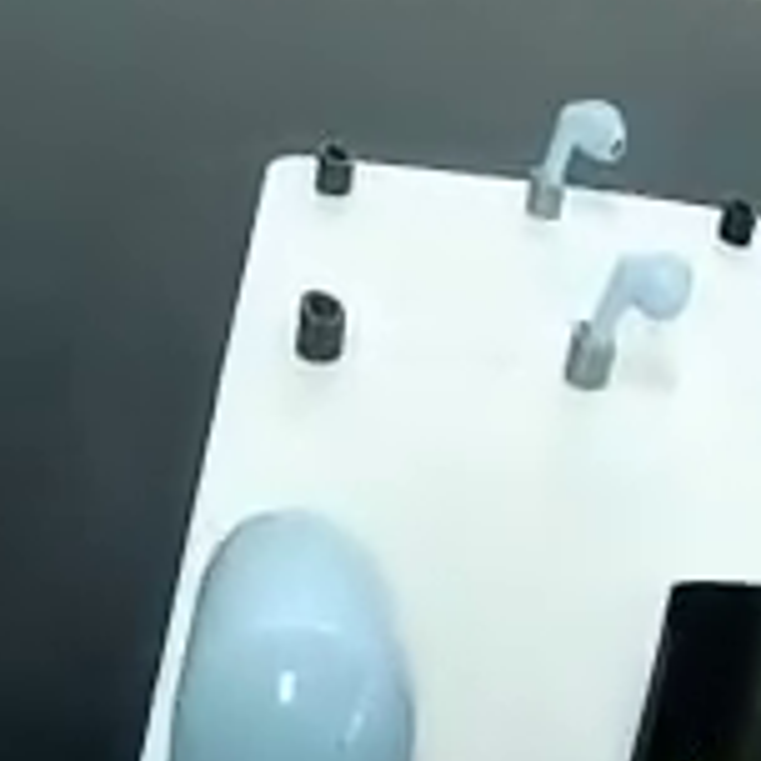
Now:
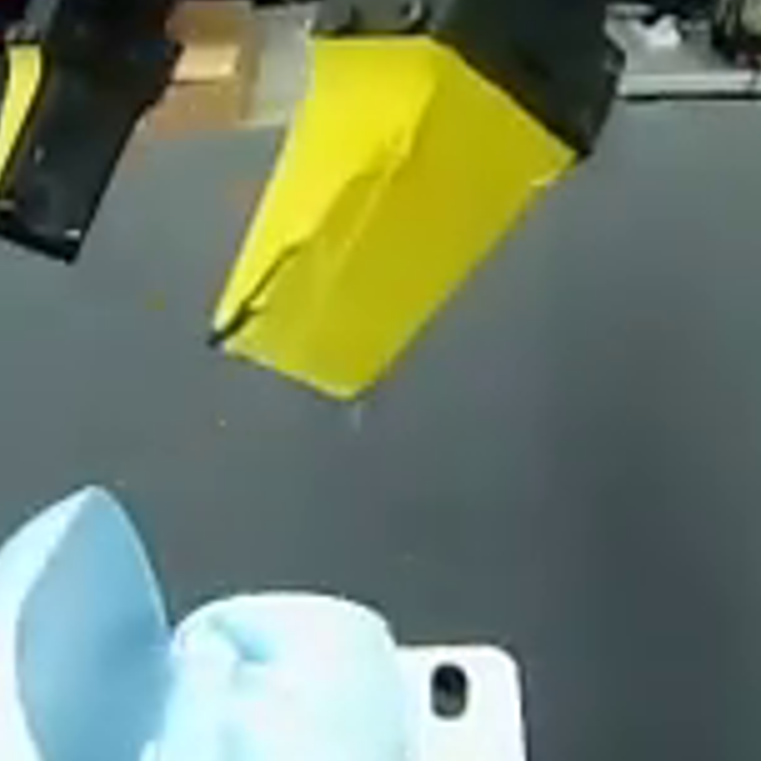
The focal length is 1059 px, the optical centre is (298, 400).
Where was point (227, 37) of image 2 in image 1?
out of view
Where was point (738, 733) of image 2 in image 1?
out of view
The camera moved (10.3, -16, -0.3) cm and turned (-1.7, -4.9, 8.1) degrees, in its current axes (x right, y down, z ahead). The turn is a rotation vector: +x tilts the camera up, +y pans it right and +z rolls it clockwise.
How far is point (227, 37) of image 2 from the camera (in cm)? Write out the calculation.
In image 1: out of view, so can't triangulate
Estimated depth ≈ 231.1 cm
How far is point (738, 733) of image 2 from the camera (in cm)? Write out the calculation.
In image 1: out of view, so can't triangulate
Estimated depth ≈ 27.3 cm
